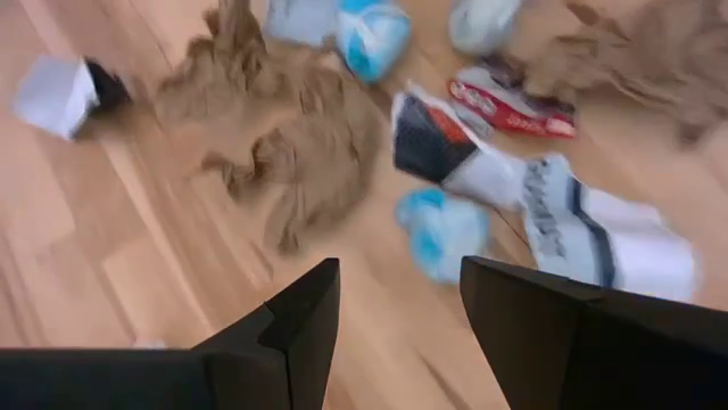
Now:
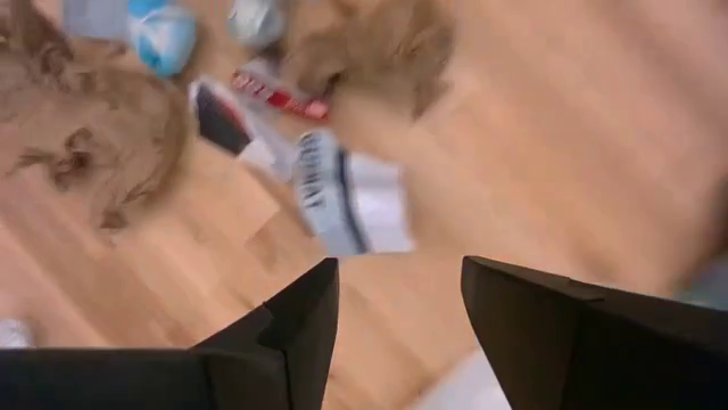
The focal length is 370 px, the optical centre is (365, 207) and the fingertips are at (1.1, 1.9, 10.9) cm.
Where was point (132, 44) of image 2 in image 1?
[336, 46]
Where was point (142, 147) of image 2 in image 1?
[336, 159]
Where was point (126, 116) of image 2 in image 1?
[323, 123]
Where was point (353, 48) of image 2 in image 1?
[606, 56]
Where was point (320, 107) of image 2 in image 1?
[566, 124]
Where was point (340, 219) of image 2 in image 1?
[594, 273]
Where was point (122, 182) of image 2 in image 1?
[306, 198]
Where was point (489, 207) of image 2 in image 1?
out of view
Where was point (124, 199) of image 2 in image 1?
[306, 218]
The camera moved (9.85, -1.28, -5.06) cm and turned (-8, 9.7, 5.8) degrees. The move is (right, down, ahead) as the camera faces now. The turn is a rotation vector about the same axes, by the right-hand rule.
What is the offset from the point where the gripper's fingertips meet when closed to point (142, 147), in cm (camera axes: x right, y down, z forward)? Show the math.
In image 1: (336, 159)
Lens distortion: small
Corrected for the turn = (336, 159) rotated by (8, -9.7, -5.8) degrees = (262, 110)
Shift in x = 262 - 142 = 120 px
Pixels from centre = 262 - 365 = -103 px
Depth = (focal length · move right - pixels from centre · move ahead) / shift = (370 · 9.85 - (-103) · (-5.06)) / 120 = (3644.5 - 521.18) / 120 = 3123.32 / 120 = 26.0 cm
Right of the camera ≈ -15.8 cm
Down from the camera ≈ -4.3 cm
Offset = (right, down, depth) - fingertips = (-15.8, -4.3, 26.0) - (1.1, 1.9, 10.9) = (-16.9, -6.2, 15.1) cm
Is that point where the fingertips would close? no
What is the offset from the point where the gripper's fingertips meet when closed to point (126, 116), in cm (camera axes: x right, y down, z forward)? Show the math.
In image 1: (323, 123)
Lens distortion: small
Corrected for the turn = (323, 123) rotated by (8, -9.7, -5.8) degrees = (242, 71)
Shift in x = 242 - 126 = 116 px
Pixels from centre = 242 - 365 = -123 px
Depth = (focal length · move right - pixels from centre · move ahead) / shift = (370 · 9.85 - (-123) · (-5.06)) / 116 = (3644.5 - 622.38) / 116 = 3022.12 / 116 = 26.1 cm
Right of the camera = (x - centre x) · depth / focal length = (126 - 365) · 26.1 / 370 = -16.9 cm
Down from the camera = (y - centre y) · depth / focal length = (116 - 207) · 26.1 / 370 = -6.4 cm
Offset = (right, down, depth) - fingertips = (-16.9, -6.4, 26.1) - (1.1, 1.9, 10.9) = (-18.0, -8.3, 15.2) cm
Is that point where the fingertips would close? no
